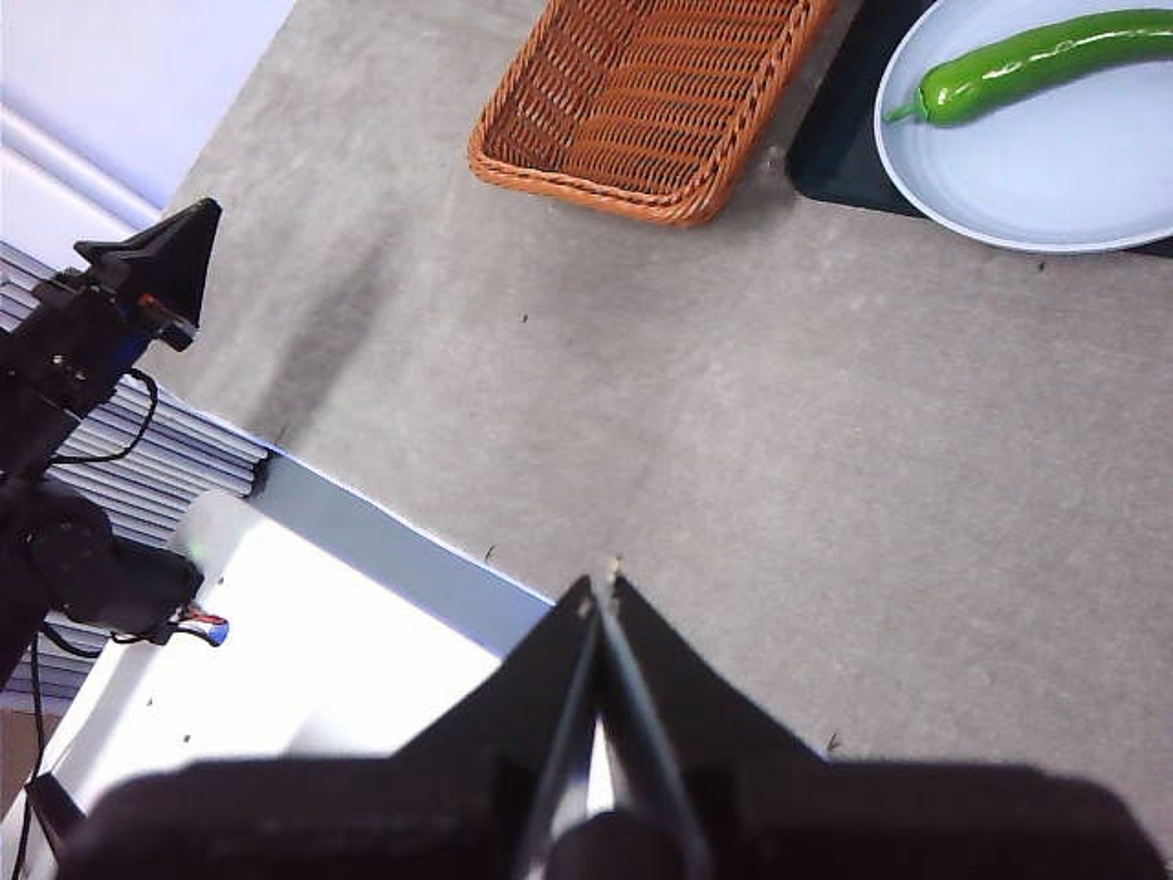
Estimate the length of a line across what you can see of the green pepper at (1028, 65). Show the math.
Actual size ≈ 2.8 cm
Endpoints: (1019, 35), (1036, 91)
Apparent size = √((1036 - 1019)² + (91 - 35)²) = 59 px
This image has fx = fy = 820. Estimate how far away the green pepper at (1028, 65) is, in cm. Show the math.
Distance = focal length · actual size / apparent size = 820 · 2.8 / 59 = 38.9 cm
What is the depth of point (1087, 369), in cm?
37.4
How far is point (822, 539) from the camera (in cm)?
39.9
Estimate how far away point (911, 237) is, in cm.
43.5
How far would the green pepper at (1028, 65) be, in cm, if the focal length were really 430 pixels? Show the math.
Distance = focal length · actual size / apparent size = 430 · 2.8 / 59 = 20.4 cm
